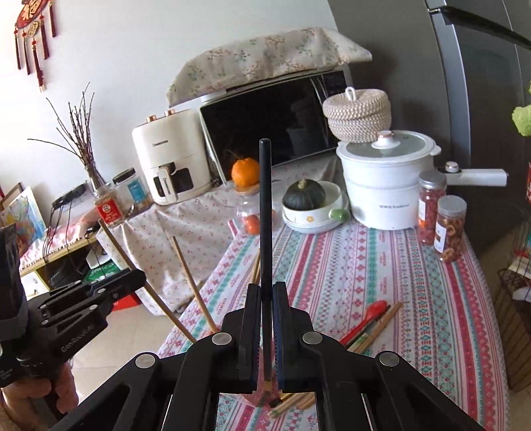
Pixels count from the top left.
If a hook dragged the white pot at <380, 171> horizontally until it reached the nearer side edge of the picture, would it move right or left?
right

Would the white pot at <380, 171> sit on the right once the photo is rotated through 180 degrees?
no

